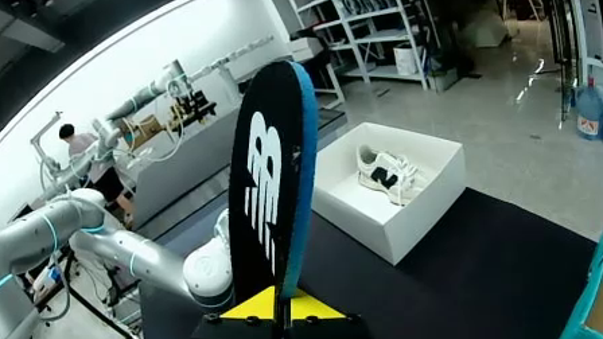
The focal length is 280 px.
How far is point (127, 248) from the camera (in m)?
0.59
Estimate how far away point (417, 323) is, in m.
0.45
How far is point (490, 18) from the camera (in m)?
3.21
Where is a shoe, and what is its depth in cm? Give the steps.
Pixel: (388, 172)
Endpoints: (378, 191), (389, 153)
Apparent span = √((389 − 378)² + (191 − 153)²) = 40 px
Physical span ≈ 11.3 cm
Distance from the camera = focal length × physical span / apparent span = 280 × 11.3 / 40 = 79.1 cm
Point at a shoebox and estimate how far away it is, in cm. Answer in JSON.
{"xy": [385, 226], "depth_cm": 51.1}
